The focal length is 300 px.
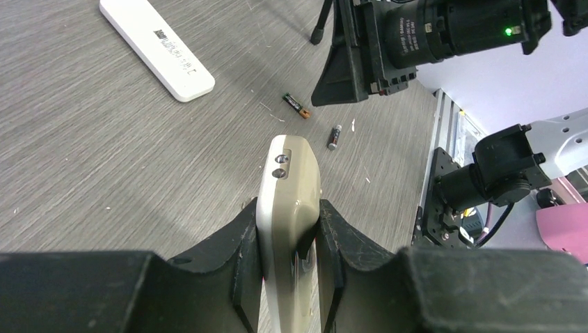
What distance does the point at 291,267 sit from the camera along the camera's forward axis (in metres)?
0.109

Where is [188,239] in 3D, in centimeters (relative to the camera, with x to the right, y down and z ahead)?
(-9.0, 6.3, 25.6)

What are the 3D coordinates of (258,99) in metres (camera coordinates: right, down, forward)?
(-0.044, -0.082, 0.371)

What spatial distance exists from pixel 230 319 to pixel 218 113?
0.289 meters

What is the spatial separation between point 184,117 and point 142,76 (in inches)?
2.26

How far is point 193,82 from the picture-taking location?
0.307 metres

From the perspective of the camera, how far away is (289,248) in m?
0.104

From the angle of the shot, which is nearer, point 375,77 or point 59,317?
point 59,317

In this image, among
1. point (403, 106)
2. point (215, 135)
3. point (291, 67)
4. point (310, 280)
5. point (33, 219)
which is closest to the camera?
point (310, 280)

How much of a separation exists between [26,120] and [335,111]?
34.6 centimetres

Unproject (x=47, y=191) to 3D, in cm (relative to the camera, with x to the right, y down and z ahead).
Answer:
(-18.0, 1.9, 21.8)

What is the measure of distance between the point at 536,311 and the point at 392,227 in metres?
0.392

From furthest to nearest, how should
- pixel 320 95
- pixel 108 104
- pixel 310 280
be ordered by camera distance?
pixel 320 95 > pixel 108 104 > pixel 310 280

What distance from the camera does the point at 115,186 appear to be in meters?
0.243

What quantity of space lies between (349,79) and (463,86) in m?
0.489

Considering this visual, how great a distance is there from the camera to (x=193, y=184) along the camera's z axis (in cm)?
28.0

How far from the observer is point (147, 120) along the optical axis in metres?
0.282

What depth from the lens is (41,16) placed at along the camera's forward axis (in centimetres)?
27.1

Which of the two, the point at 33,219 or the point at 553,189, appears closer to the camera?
the point at 33,219

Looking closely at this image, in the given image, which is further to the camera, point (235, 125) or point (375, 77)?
point (235, 125)

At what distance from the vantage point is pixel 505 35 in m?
0.221

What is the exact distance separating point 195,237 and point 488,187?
0.386m

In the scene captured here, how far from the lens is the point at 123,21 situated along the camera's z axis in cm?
29.6
